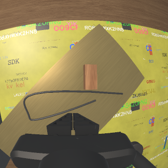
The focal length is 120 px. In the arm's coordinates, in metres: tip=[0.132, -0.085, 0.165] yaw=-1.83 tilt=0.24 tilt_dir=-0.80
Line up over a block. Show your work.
Block: at (90, 76)
Where the gripper would land: (66, 102)
Offset right in the picture ≈ 0.055 m
Offset up in the picture ≈ 0.060 m
Picture right, in the arm's axes = (cos(yaw), sin(yaw)) = (cos(-1.83), sin(-1.83)) = (-0.256, -0.967)
Picture up, in the arm's axes = (-sin(yaw), cos(yaw)) = (0.967, -0.256)
Move = offset right × picture right + offset up × picture up = 0.055 × (-0.256, -0.967) + 0.060 × (0.967, -0.256) = (0.044, -0.069) m
Goal = tip + move = (0.132, -0.085) + (0.044, -0.069) = (0.176, -0.154) m
Distance to move = √(0.044² + (-0.069)²) = 0.082 m
Already lined up (within 0.02 m)? 0.082 ≥ 0.02, so no
